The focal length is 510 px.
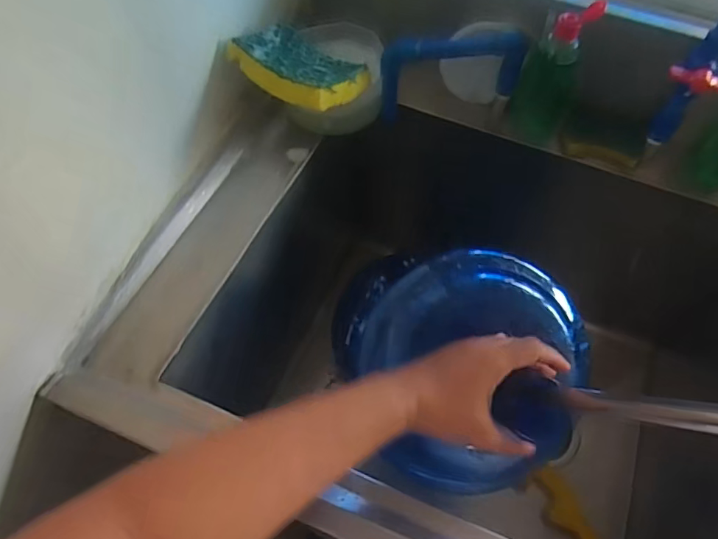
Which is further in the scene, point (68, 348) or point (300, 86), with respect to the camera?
point (300, 86)

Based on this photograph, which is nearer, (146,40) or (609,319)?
(146,40)

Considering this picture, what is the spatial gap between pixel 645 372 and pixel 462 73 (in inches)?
24.44

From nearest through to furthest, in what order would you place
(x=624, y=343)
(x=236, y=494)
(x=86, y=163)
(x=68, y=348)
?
1. (x=236, y=494)
2. (x=86, y=163)
3. (x=68, y=348)
4. (x=624, y=343)

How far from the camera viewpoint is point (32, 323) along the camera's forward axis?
1.508 feet

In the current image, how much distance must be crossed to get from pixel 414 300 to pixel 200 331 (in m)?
0.23

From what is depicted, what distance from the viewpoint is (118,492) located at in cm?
27.9

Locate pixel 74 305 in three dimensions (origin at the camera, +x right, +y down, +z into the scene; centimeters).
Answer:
(-26.7, 3.3, 50.1)

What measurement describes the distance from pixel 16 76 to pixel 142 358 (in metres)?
0.27

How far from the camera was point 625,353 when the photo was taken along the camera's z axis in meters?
0.91

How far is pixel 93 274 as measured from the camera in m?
0.51

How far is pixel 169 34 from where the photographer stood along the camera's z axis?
507mm

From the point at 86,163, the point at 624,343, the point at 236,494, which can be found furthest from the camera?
the point at 624,343

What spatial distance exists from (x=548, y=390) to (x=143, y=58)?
47.1cm

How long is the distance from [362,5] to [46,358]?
585 mm

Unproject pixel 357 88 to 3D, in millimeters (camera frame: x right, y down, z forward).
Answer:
(-1, -214, 594)

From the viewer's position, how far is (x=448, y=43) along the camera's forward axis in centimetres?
59.2

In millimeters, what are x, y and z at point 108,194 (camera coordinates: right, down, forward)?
(-235, -71, 496)

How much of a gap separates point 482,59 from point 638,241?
40.9cm

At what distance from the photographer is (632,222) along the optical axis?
805 millimetres

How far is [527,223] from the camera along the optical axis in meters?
0.94

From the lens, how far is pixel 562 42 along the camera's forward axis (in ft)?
1.86

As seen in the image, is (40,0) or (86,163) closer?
(40,0)
